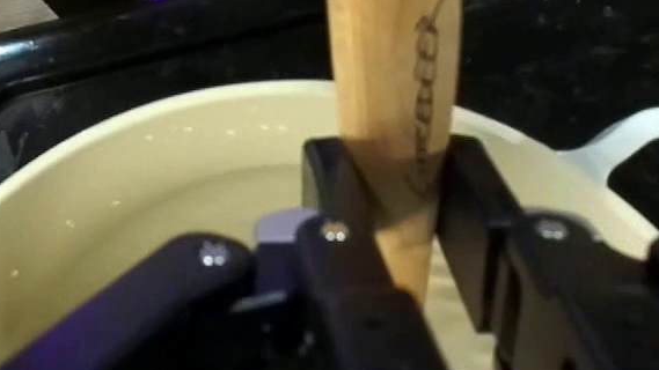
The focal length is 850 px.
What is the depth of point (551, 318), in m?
0.108
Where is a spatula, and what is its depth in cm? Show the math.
Position in the image: (394, 1)
Opposite edges: (330, 49), (461, 49)
Apparent span = 461 - 330 = 131 px
Real span ~ 2.4 cm
Distance from the camera = focal length * real span / apparent span = 850 * 2.4 / 131 = 15.6 cm
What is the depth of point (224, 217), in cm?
27.5
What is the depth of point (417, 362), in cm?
9.2
